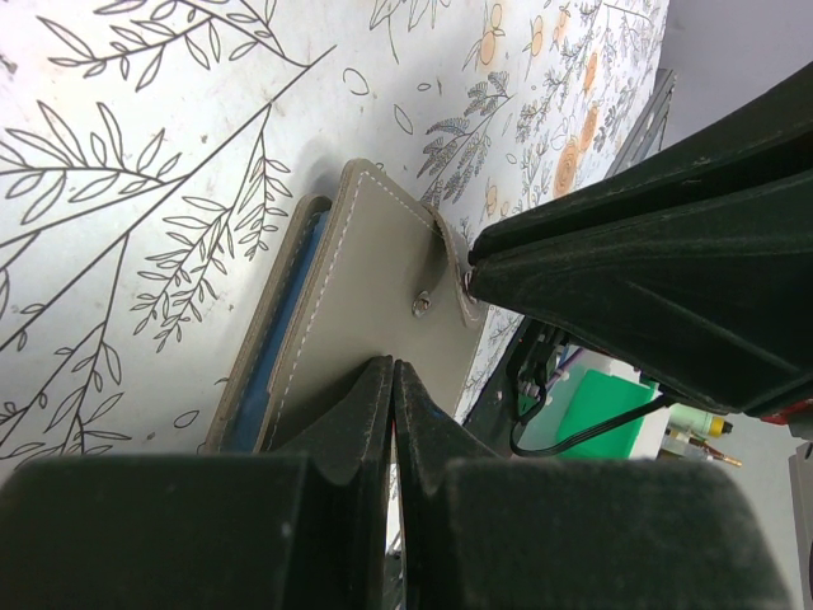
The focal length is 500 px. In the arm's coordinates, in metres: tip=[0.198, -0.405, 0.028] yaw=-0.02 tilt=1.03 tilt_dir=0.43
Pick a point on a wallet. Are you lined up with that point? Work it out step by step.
Wallet: at (365, 285)
Spot straight below the gripper: (349, 353)
Gap right in the image ≈ -0.010 m, after correcting for the viewing angle (in raw pixels, the point is right of the landing spot)
Gap up in the image ≈ 0.032 m
Image right, in the arm's axes = (cos(yaw), sin(yaw)) = (cos(-0.02), sin(-0.02)) = (1.000, -0.020)
Image up, in the arm's axes = (-sin(yaw), cos(yaw)) = (0.020, 1.000)
Move = gap right · image right + gap up · image up = -0.010 · (1.000, -0.020) + 0.032 · (0.020, 1.000) = (-0.009, 0.032) m
Target = tip + move = (0.198, -0.405) + (-0.009, 0.032) = (0.189, -0.373) m
Distance to move = √((-0.009)² + 0.032²) = 0.033 m
Lined up (within 0.02 m)? 0.033 ≥ 0.02, so no
